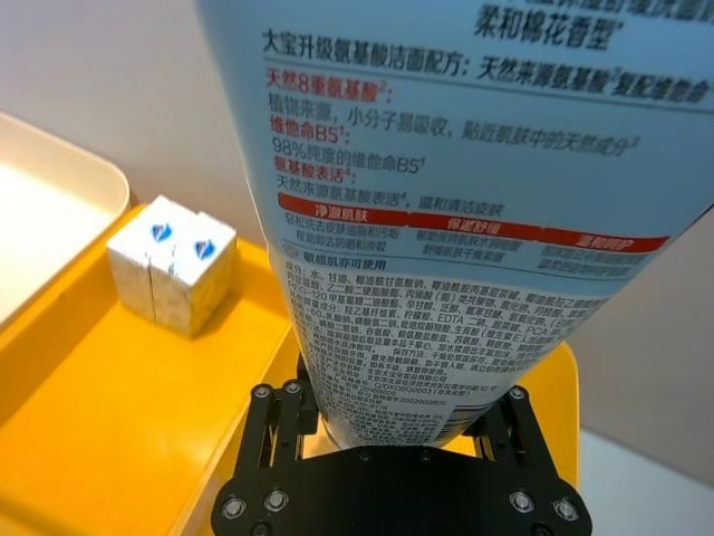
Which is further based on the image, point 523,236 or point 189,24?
point 189,24

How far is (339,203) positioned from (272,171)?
1.0cm

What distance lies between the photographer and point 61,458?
1.048ft

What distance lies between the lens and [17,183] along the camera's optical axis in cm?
44.5

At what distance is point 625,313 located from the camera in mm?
301

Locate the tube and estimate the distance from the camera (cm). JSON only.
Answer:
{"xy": [446, 222], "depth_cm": 6.3}

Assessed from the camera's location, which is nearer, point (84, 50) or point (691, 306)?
point (691, 306)

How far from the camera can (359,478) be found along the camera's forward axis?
11.2 cm

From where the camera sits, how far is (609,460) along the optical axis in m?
0.404

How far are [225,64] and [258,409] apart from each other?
11.5cm

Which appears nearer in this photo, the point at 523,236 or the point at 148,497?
the point at 523,236

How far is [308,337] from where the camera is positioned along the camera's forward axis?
0.094m

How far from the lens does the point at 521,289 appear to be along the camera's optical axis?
0.071 m

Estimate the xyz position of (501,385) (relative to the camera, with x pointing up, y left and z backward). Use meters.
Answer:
(-0.026, -0.032, -0.097)

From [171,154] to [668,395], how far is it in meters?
0.446

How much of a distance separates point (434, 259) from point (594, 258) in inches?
0.92

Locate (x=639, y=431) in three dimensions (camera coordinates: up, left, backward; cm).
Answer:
(-14.7, -25.3, -39.0)

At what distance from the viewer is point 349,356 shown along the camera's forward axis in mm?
91
